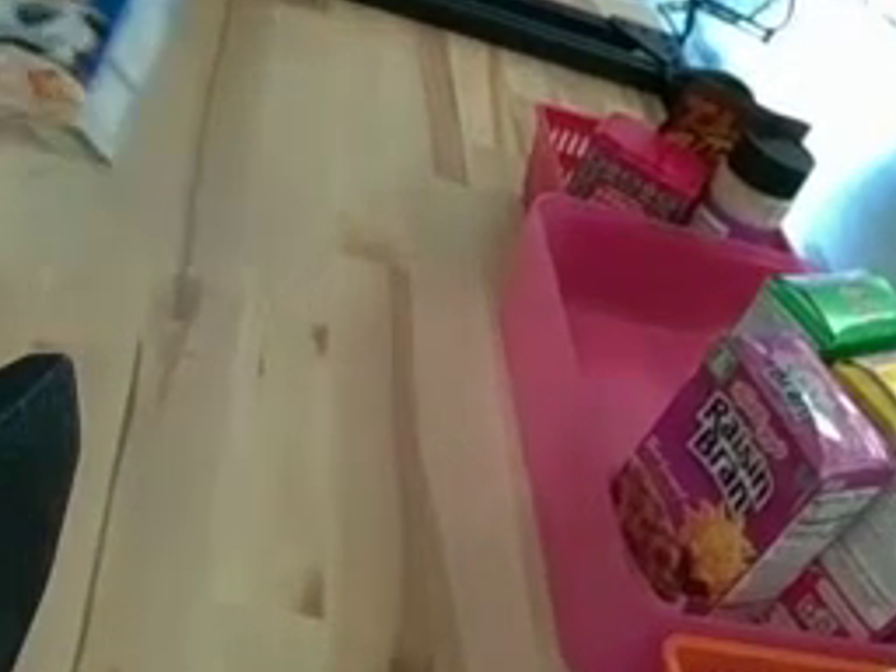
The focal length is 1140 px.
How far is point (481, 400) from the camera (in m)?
0.557
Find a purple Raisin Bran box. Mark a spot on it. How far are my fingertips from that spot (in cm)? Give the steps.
Where the fingertips would meet: at (523, 410), depth ~ 10.9 cm
Purple Raisin Bran box: at (757, 467), depth ~ 43.4 cm
Ahead = object depth - fingertip depth = 43.4 - 10.9 = 32.5 cm
Right of the fingertips ~ 12.1 cm
Down from the fingertips ~ 7.7 cm
Distance = sqrt(ahead**2 + right**2 + down**2) = sqrt(32.5**2 + 12.1**2 + 7.7**2) = 35.5 cm
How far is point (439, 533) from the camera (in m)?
0.483
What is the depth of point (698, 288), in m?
0.644
